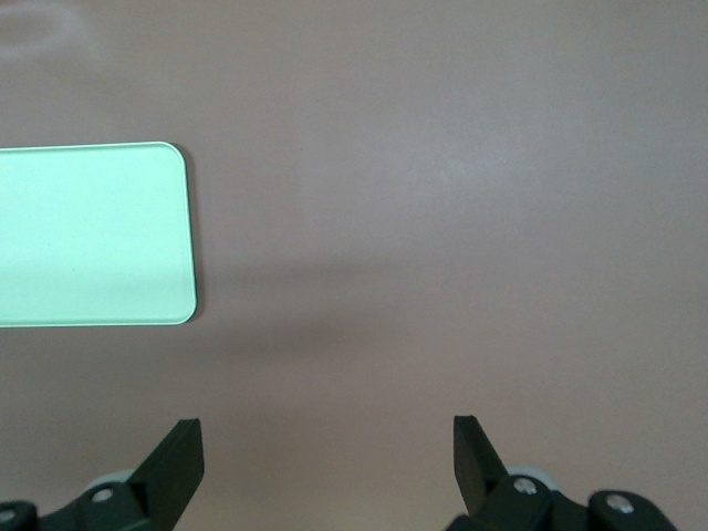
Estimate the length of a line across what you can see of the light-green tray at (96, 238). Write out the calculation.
Real span ~ 26.7 cm
Opposite edges: (95, 145), (98, 324)
Apparent span = sqrt((98 - 95)**2 + (324 - 145)**2) = 179 px
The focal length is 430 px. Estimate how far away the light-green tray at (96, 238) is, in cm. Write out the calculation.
Depth = focal length * real span / apparent span = 430 * 26.7 / 179 = 64.1 cm
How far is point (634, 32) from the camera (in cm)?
54.9
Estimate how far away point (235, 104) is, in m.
0.595
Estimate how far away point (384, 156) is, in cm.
59.2
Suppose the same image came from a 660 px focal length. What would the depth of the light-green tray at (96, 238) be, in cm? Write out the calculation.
Depth = focal length * real span / apparent span = 660 * 26.7 / 179 = 98.4 cm
